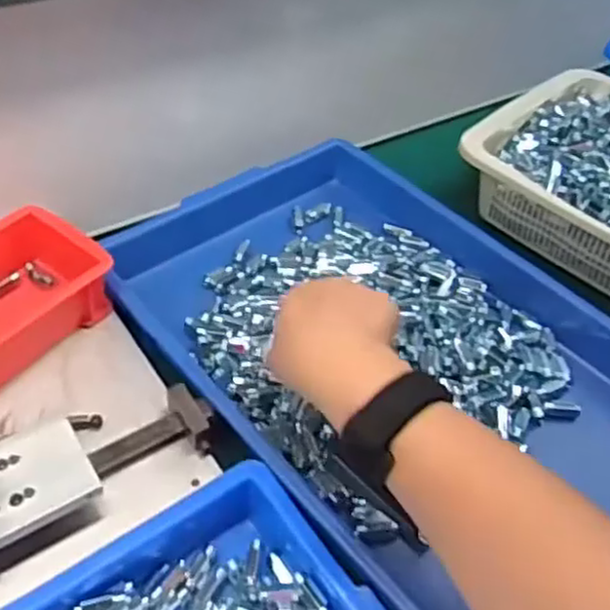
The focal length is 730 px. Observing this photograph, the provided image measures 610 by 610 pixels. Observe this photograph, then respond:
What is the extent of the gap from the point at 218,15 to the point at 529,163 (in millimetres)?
322

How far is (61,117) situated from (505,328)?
17.79 inches

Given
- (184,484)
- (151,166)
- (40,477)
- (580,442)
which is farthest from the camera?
(151,166)

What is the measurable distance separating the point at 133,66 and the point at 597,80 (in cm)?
48.8

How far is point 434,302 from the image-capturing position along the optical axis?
615 mm

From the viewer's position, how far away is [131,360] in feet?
1.760

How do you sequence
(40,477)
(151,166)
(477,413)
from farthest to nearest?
(151,166), (477,413), (40,477)

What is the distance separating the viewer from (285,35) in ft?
2.236

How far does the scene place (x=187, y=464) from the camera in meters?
0.487

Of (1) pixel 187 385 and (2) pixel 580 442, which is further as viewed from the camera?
(2) pixel 580 442

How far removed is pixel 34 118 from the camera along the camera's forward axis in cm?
68.0

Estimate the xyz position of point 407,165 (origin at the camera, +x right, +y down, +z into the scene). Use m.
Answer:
(0.109, -0.151, 0.772)

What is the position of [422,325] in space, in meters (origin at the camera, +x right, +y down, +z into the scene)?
(0.092, 0.015, 0.586)

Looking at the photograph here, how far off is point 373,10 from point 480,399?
0.381 metres

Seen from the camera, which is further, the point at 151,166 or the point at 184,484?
the point at 151,166

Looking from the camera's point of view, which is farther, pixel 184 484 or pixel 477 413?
pixel 477 413

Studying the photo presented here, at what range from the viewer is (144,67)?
685mm

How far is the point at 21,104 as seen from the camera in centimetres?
67.0

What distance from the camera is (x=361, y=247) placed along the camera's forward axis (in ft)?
2.171

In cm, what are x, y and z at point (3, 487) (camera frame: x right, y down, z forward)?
(-17.3, 10.3, 42.9)

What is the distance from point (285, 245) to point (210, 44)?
20.8 cm

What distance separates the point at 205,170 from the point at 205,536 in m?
0.387

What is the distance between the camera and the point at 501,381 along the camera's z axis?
55.9 centimetres
